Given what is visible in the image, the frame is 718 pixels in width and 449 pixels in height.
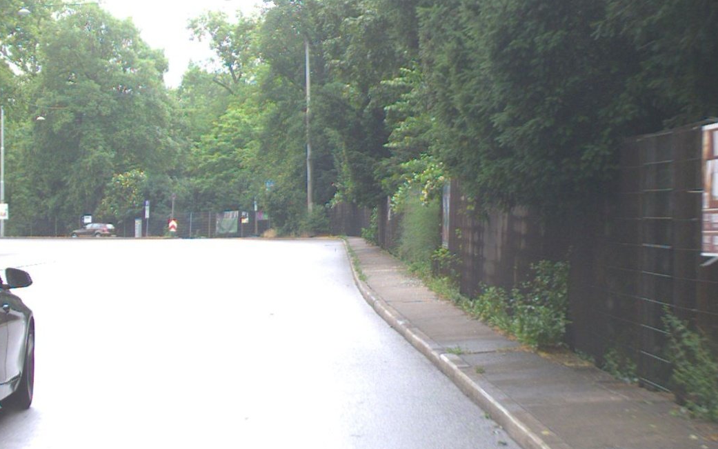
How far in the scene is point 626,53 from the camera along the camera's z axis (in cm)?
1946

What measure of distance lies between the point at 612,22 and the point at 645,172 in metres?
1.22

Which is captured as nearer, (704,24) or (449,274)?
(704,24)

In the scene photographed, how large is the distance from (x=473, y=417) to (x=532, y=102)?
9.85 ft

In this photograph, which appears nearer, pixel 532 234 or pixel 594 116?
pixel 594 116

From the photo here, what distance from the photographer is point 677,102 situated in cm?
1983

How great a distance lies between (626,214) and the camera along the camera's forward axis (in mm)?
19871

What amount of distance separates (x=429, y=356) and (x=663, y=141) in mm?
7054

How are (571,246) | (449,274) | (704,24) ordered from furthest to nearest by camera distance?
(449,274) > (571,246) > (704,24)

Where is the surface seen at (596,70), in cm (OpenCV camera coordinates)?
(190, -123, 1896)

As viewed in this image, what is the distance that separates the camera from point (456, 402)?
18.8m

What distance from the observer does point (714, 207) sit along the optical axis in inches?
615

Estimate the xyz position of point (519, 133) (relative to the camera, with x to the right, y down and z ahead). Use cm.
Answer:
(138, -78, 2038)

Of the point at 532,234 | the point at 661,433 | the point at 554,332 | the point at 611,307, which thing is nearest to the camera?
the point at 661,433

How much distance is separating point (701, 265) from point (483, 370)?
4.47 meters

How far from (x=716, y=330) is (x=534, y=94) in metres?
4.00

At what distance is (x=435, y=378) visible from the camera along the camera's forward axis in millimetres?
21324

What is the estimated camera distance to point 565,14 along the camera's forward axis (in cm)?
1881

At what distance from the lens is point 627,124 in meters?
19.0

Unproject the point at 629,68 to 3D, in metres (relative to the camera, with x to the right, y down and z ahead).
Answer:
(2.19, -1.25, 19.20)

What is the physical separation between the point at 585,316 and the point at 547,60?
4671mm

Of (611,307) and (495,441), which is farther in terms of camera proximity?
(611,307)

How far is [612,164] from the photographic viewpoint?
19050 millimetres
